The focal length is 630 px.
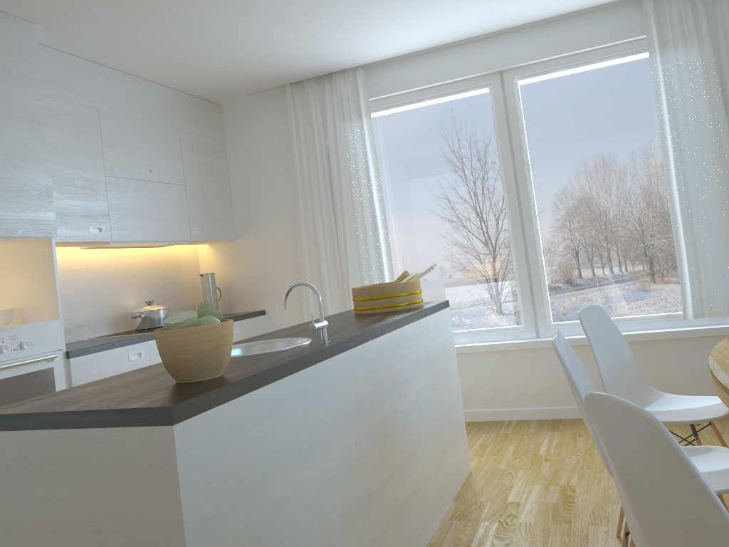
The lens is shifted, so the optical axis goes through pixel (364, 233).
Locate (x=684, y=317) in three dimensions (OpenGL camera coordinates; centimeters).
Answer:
(202, -53, -398)

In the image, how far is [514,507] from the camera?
2.92 metres

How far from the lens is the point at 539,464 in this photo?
3458 millimetres

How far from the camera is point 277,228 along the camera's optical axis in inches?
201

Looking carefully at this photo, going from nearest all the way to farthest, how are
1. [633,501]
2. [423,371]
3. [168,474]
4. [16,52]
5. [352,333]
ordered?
[633,501] < [168,474] < [352,333] < [423,371] < [16,52]

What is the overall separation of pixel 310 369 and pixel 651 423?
1086 mm

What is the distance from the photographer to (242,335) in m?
4.79

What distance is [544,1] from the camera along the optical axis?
397cm

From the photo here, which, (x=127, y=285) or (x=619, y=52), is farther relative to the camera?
(x=127, y=285)

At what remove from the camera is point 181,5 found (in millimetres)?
3379

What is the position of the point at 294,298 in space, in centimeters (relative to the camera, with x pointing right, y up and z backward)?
(-56, -52, -505)

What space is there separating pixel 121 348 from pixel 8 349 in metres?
0.73

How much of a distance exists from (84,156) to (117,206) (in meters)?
0.38

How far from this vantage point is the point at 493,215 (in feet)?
15.0

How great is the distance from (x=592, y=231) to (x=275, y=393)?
10.6ft

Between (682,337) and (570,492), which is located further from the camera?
(682,337)

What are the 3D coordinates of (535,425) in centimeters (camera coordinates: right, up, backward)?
(114, -128, -421)

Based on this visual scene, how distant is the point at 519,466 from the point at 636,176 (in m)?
2.07

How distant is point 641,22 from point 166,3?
298 centimetres

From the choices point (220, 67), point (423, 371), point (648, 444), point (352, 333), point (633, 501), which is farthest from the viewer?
point (220, 67)

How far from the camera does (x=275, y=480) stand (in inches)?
64.4

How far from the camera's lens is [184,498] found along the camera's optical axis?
1.31 metres

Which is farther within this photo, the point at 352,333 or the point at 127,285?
the point at 127,285
